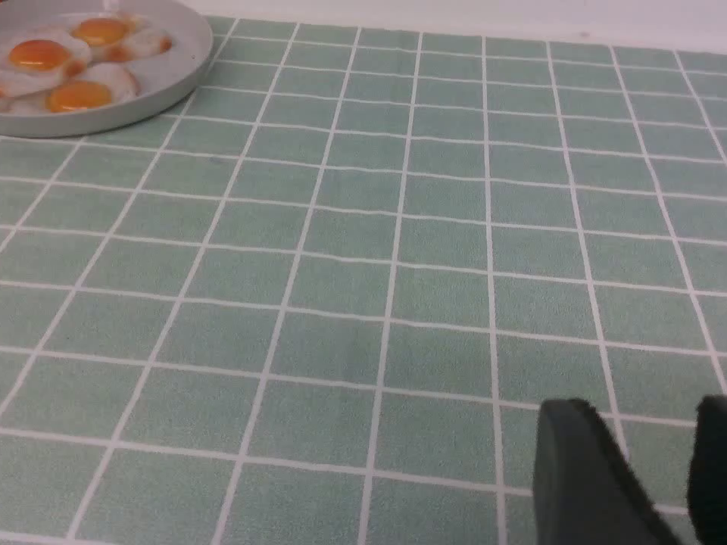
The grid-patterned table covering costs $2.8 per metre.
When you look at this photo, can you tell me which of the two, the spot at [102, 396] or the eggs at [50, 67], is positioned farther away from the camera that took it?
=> the eggs at [50, 67]
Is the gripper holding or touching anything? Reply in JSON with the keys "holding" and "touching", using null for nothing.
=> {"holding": null, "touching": null}
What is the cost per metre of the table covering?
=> $2.8 per metre
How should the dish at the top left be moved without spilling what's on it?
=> keep it level and move it slowly
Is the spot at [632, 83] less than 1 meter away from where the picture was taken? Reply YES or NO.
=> YES
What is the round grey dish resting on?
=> a green surface with a white grid
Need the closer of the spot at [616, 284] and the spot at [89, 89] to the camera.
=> the spot at [616, 284]
